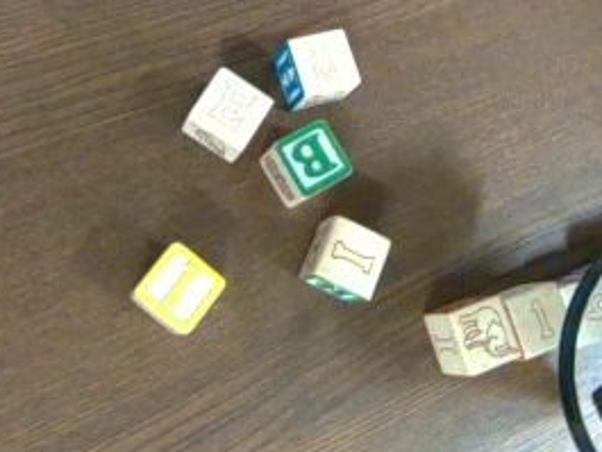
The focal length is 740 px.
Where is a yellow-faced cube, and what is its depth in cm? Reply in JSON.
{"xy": [178, 291], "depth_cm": 32.1}
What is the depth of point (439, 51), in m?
0.418
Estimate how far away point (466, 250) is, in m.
0.390
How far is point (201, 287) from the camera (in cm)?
32.3
